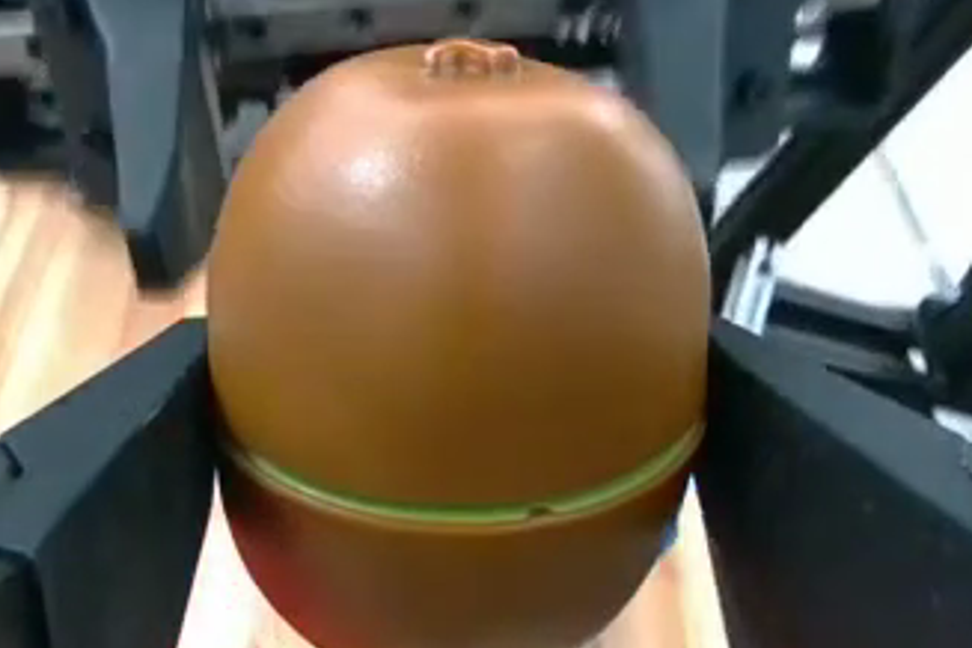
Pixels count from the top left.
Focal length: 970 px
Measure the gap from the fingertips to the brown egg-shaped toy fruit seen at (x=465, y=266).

0.03 metres

